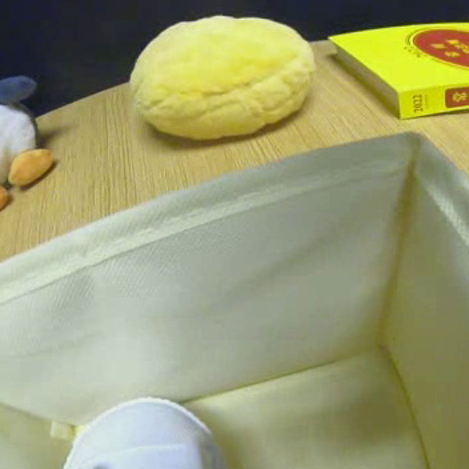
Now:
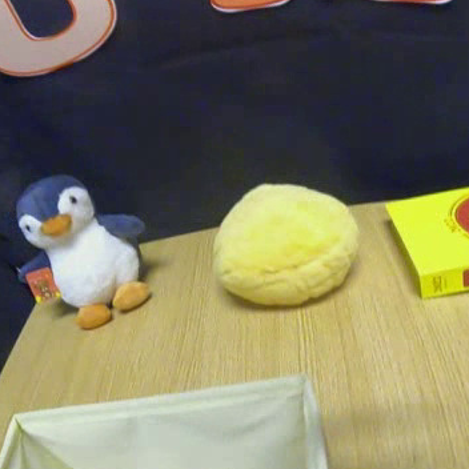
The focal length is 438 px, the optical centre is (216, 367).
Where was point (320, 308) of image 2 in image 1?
[280, 135]
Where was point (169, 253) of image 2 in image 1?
[71, 119]
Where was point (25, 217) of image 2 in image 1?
out of view
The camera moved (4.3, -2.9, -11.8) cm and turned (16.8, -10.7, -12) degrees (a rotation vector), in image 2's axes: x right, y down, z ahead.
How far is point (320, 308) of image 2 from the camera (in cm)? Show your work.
Same point in image 1: (280, 135)
Lens distortion: too large to triangulate
Depth ≈ 49.7 cm
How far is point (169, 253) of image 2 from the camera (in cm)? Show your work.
Same point in image 1: (71, 119)
Lens distortion: too large to triangulate
Depth ≈ 66.3 cm
